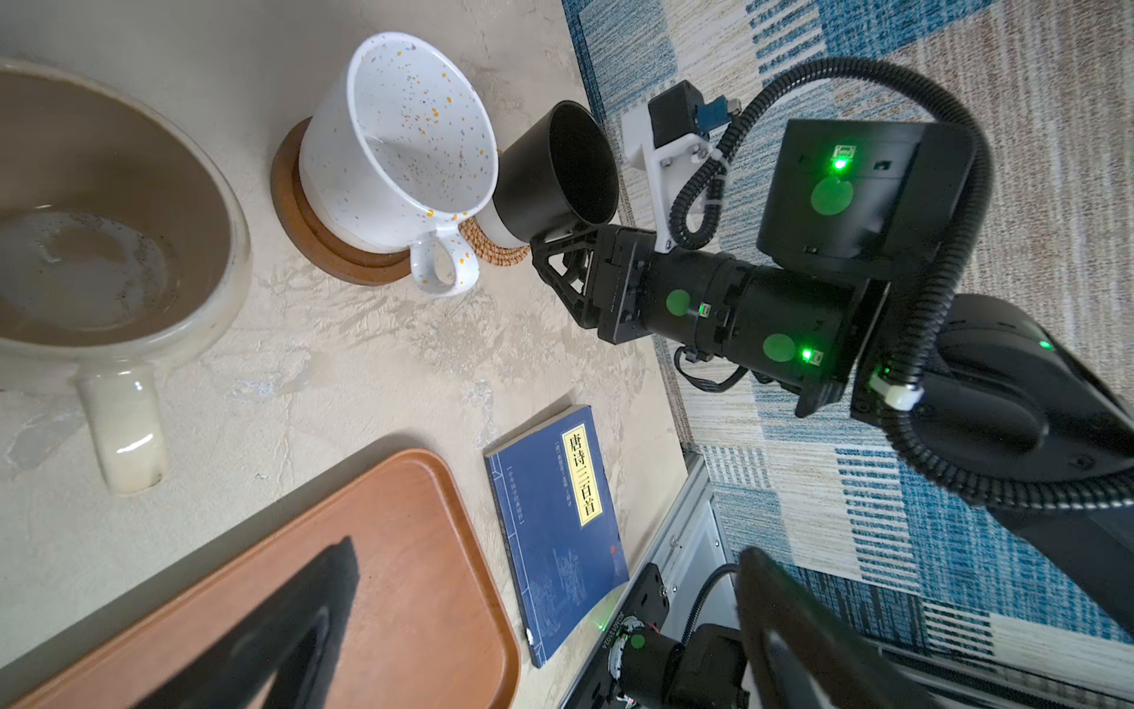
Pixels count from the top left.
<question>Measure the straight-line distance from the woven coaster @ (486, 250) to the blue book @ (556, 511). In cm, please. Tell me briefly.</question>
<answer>23.6 cm</answer>
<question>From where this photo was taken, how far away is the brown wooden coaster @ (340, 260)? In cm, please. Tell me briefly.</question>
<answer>Its depth is about 26.1 cm.</answer>
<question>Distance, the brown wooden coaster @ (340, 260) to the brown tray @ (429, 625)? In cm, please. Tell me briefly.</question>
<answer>Close to 24.7 cm.</answer>
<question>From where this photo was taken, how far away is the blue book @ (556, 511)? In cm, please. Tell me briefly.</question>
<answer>Its depth is about 37.6 cm.</answer>
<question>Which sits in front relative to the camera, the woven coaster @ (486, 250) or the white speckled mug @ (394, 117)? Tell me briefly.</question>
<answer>The nearer one is the white speckled mug.</answer>
